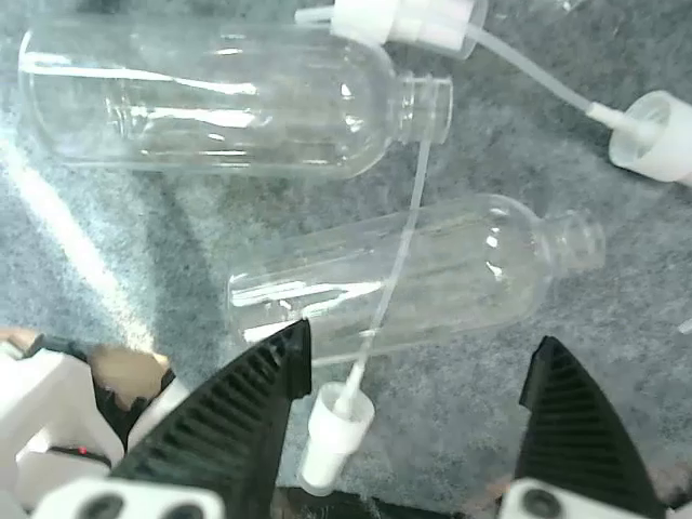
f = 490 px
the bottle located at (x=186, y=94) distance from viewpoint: 0.163m
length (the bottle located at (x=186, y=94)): 0.146m
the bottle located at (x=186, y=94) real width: 0.047m
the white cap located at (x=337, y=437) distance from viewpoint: 0.200m
